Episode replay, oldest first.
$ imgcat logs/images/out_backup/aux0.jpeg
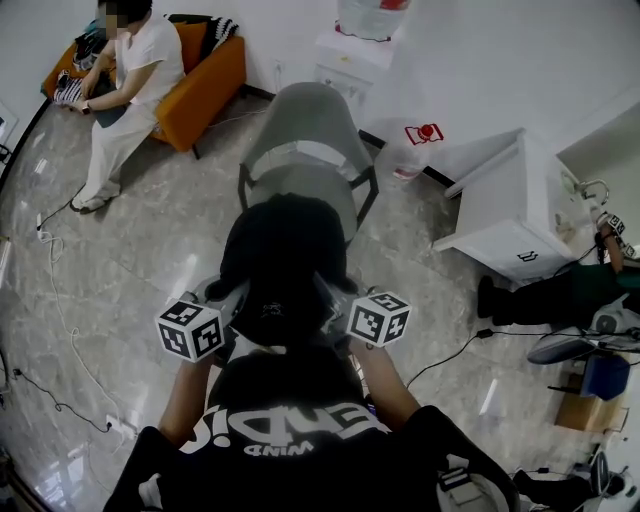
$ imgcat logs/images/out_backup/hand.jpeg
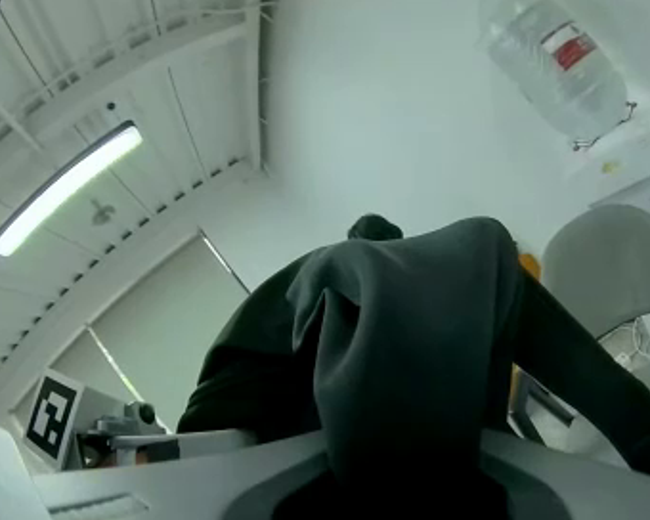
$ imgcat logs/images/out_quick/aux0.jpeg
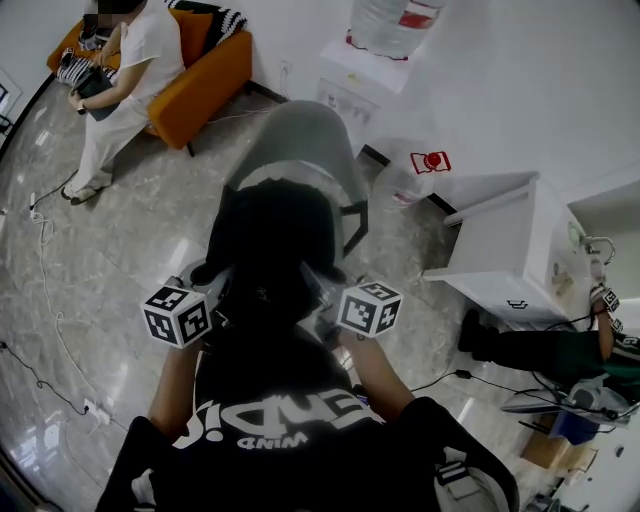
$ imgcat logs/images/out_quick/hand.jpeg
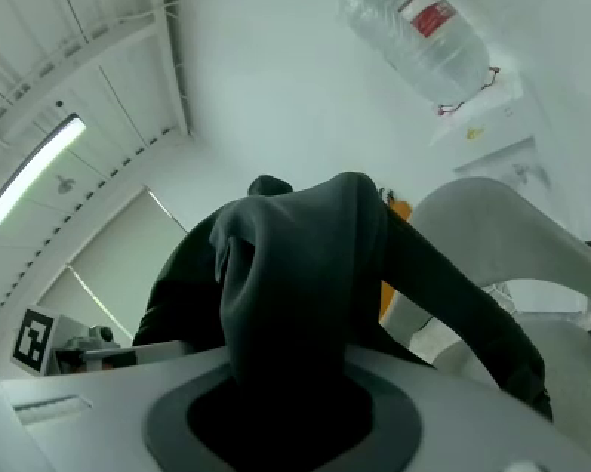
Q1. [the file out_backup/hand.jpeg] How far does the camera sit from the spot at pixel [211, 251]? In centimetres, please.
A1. ~374.7 cm

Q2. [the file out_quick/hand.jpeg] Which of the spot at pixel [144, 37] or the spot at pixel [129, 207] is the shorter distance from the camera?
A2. the spot at pixel [144, 37]

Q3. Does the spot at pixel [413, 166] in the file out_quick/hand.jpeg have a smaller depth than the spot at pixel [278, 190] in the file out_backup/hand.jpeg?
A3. yes

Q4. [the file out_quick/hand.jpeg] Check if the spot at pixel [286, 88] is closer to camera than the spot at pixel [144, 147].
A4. yes

